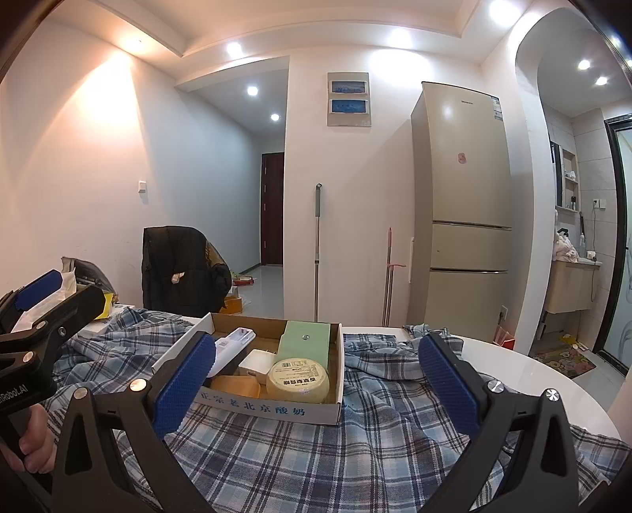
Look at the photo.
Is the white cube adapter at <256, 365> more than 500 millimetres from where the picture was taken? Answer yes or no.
no
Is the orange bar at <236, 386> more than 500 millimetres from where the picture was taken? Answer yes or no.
no
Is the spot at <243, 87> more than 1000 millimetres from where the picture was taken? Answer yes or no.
yes
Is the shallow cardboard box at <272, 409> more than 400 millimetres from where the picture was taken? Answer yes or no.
no
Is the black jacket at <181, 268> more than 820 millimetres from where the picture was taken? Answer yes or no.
yes
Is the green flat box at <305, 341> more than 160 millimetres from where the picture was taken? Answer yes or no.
yes
